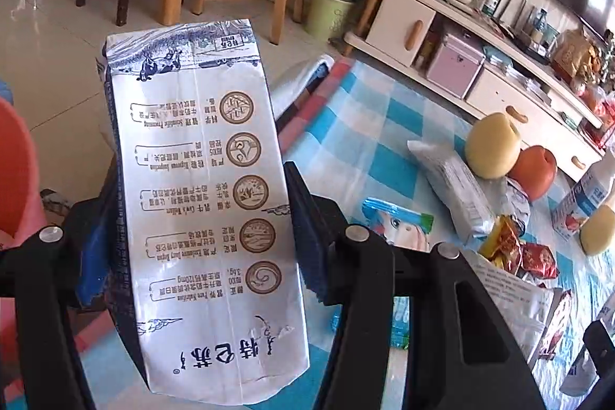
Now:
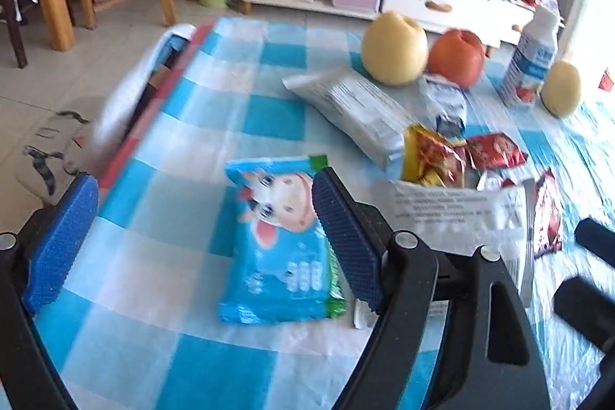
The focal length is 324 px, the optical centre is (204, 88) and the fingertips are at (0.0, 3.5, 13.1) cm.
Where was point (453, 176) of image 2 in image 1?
[511, 266]
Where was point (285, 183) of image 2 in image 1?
[406, 229]
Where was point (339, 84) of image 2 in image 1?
[448, 160]
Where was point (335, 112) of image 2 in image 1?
[443, 184]
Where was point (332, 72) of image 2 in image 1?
[442, 147]
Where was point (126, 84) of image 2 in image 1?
[278, 94]
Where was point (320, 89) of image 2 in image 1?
[435, 159]
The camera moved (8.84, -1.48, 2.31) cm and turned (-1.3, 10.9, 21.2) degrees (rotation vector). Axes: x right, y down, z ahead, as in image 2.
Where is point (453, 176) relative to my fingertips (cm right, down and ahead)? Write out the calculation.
In image 1: (511, 266)
Lens distortion: too large to triangulate
Depth by eye: about 17.9 cm
Right of the camera: about 18.2 cm
Down from the camera: about 6.4 cm
From the fingertips = (right, down, depth) - fingertips = (18.2, 6.4, 17.9) - (0.0, 3.5, 13.1) = (18.2, 2.9, 4.8) cm
Is that point where the fingertips would close? no
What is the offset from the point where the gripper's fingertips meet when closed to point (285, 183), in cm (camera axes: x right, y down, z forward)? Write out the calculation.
In image 1: (406, 229)
Lens distortion: too large to triangulate
Depth by eye: about 19.8 cm
Right of the camera: about 5.2 cm
Down from the camera: about 6.1 cm
From the fingertips = (right, down, depth) - fingertips = (5.2, 6.1, 19.8) - (0.0, 3.5, 13.1) = (5.2, 2.6, 6.7) cm
Is that point where the fingertips would close? no
